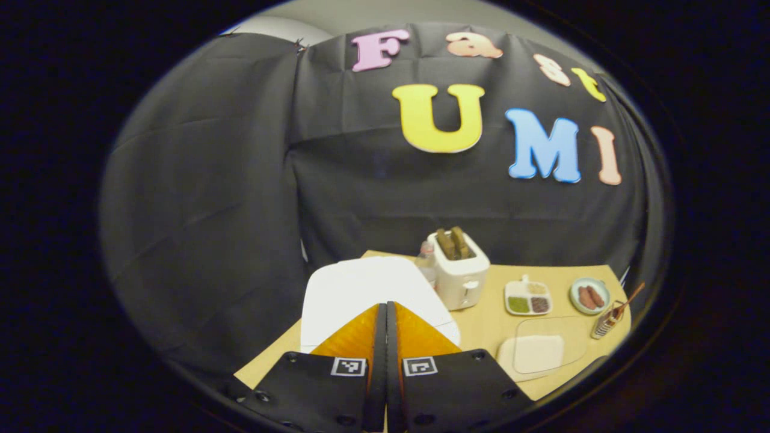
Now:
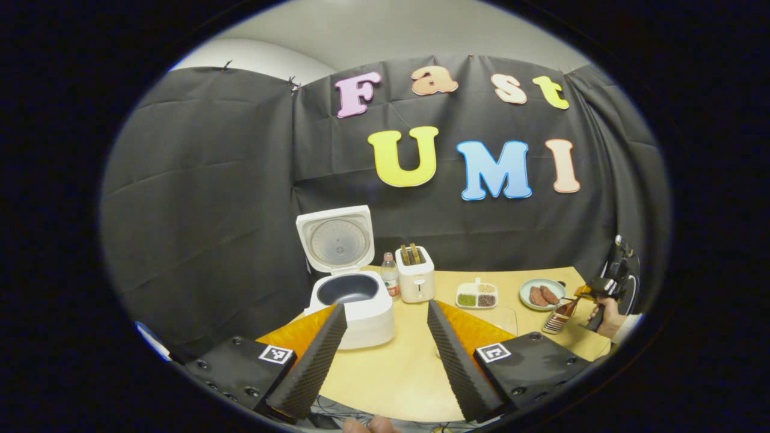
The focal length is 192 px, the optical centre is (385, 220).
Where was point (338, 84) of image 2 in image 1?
[355, 40]
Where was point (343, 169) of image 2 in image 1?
[355, 127]
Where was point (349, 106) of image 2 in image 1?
[369, 60]
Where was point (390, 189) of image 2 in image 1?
[417, 156]
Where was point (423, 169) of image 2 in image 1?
[465, 132]
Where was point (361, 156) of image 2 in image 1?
[381, 112]
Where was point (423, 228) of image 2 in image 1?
[457, 207]
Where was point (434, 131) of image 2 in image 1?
[479, 91]
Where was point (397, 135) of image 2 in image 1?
[432, 89]
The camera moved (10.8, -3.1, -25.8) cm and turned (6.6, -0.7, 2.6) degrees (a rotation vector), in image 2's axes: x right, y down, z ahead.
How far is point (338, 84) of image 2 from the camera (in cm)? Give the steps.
In image 1: (355, 40)
Lens distortion: too large to triangulate
Depth by eye ~ 97.3 cm
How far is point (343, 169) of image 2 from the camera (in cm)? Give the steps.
In image 1: (355, 127)
Lens distortion: too large to triangulate
Depth by eye ~ 108.6 cm
